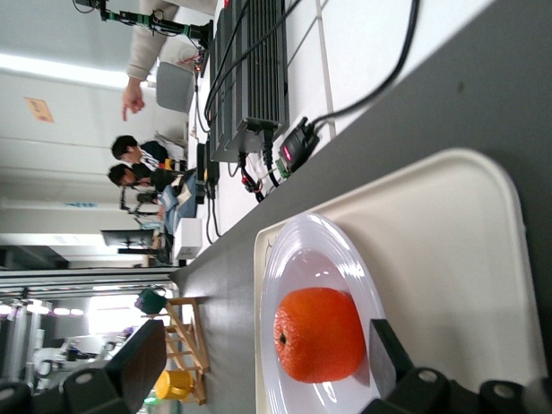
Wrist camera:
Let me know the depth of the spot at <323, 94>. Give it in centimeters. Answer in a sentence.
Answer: Relative to the camera, the spot at <323, 94> sits at a depth of 36.0 centimeters.
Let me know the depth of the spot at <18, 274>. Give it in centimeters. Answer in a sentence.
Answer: Relative to the camera, the spot at <18, 274> sits at a depth of 123.1 centimeters.
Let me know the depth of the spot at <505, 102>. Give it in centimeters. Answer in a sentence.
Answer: Relative to the camera, the spot at <505, 102> sits at a depth of 16.0 centimeters.
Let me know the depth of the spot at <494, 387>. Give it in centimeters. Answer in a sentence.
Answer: Relative to the camera, the spot at <494, 387> sits at a depth of 9.5 centimeters.
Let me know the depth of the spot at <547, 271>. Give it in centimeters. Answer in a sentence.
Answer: Relative to the camera, the spot at <547, 271> sits at a depth of 13.9 centimeters.
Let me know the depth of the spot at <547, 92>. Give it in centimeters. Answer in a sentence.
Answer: Relative to the camera, the spot at <547, 92> sits at a depth of 14.3 centimeters.
